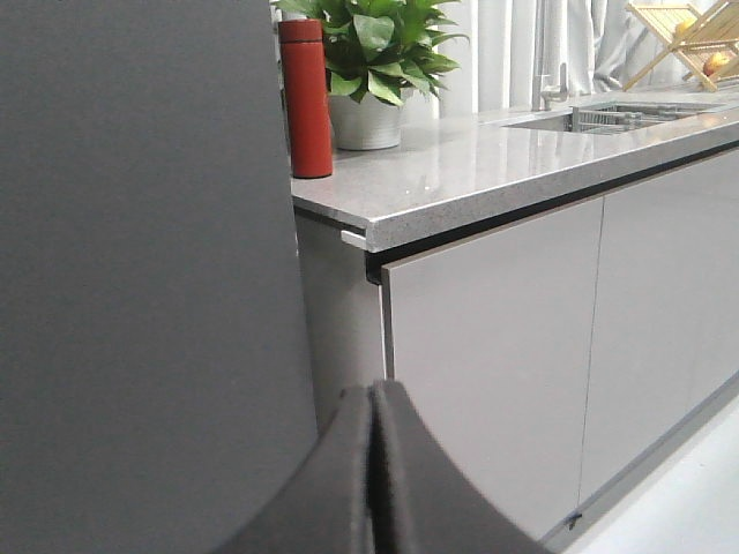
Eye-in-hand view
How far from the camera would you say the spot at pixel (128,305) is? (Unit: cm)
around 49.5 centimeters
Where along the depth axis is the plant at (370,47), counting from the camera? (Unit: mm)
around 979 millimeters
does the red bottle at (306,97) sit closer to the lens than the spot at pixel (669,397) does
yep
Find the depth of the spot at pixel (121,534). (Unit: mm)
around 549 millimeters
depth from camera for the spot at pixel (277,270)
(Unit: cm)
around 58.9 centimeters
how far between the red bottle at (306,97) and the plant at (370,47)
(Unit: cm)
around 20.3 centimeters
